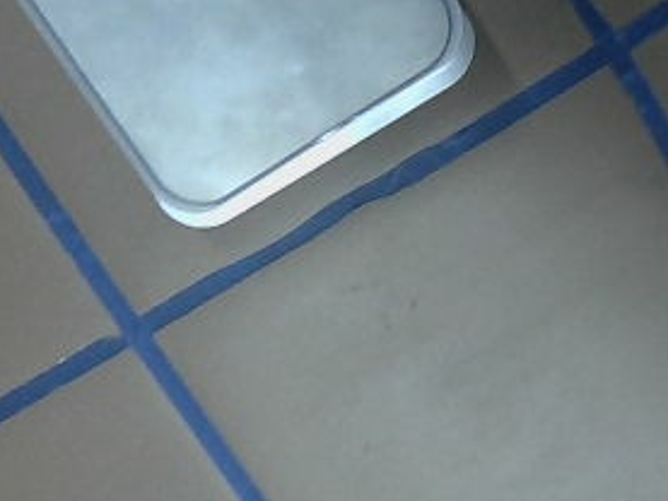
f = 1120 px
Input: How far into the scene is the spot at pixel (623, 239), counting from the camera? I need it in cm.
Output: 45.3 centimeters
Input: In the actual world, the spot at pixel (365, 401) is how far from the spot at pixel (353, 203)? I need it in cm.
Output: 8.4 centimeters
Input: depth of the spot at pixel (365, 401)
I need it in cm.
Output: 47.1 centimeters
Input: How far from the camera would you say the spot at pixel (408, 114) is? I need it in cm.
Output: 45.3 centimeters
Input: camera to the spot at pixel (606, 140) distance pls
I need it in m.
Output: 0.448 meters
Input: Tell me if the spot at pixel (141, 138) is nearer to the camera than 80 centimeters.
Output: yes
